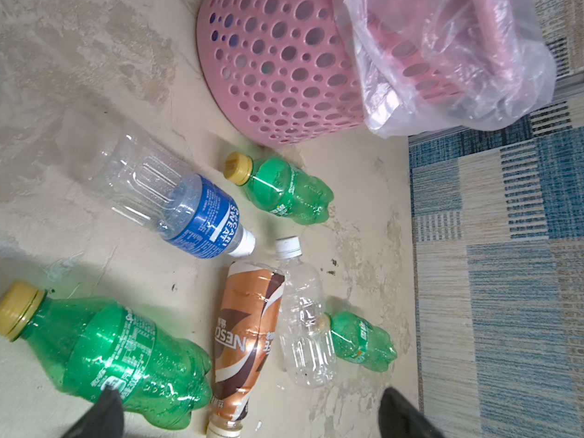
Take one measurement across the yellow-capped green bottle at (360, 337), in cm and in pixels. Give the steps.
True size ≈ 5.7 cm
Edges: (349, 361), (368, 323)
Apparent size = √((368 - 349)² + (361 - 323)²) = 42 px
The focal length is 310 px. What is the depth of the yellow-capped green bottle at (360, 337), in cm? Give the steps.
Distance from the camera = focal length × true size / apparent size = 310 × 5.7 / 42 = 42.1 cm
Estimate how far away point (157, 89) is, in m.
0.310
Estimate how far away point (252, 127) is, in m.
0.360
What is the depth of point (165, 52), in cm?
32.1
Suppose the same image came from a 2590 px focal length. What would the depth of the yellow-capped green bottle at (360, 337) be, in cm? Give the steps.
Distance from the camera = focal length × true size / apparent size = 2590 × 5.7 / 42 = 351.5 cm
